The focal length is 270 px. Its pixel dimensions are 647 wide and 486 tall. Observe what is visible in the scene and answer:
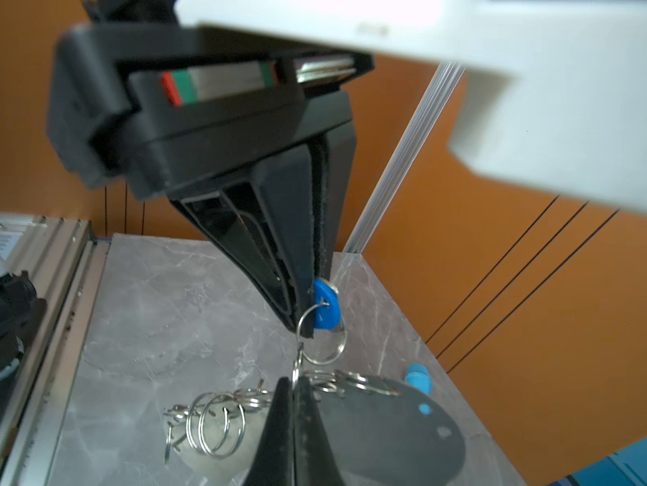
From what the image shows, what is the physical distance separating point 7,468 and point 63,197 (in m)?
0.436

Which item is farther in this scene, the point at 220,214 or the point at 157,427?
the point at 157,427

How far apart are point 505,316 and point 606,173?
2.133 feet

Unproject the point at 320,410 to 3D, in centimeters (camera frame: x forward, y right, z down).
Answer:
(11.8, -0.2, 6.6)

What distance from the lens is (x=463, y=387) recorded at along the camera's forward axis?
2.097ft

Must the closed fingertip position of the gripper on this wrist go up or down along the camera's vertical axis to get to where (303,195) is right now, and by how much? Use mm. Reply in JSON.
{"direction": "up", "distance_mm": 61}

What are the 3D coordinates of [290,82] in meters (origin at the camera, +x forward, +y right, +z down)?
(0.071, -0.009, -0.040)

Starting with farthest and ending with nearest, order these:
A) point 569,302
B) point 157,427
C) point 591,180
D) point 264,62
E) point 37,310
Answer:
point 569,302 > point 37,310 > point 157,427 > point 264,62 > point 591,180

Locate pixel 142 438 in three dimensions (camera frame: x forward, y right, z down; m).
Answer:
(0.326, -0.230, 0.231)

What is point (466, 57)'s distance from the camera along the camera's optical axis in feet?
0.123

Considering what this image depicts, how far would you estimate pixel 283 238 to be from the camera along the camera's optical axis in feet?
0.275

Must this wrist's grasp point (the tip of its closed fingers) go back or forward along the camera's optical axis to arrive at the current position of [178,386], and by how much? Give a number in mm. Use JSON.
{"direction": "forward", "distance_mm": 293}

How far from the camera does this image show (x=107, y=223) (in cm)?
56.1

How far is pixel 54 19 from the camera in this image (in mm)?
360

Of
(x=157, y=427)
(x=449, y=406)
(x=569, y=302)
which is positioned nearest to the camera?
(x=157, y=427)

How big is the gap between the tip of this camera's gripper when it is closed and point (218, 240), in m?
0.061

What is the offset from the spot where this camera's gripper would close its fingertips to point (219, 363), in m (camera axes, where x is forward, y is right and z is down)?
(0.347, -0.164, 0.139)

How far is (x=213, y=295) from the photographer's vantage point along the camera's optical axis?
1.771 feet

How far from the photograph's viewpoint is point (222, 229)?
0.111m

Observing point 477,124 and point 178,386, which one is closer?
point 477,124

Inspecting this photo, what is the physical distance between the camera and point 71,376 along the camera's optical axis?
34.2 centimetres

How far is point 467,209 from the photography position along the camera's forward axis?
25.92 inches

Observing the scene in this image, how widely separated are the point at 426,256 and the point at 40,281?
803 millimetres

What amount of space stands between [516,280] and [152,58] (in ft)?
2.189

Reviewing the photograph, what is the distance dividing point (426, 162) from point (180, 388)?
72.5 cm

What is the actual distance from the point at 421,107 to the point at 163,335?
2.485 ft

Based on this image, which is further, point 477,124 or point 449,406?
point 449,406
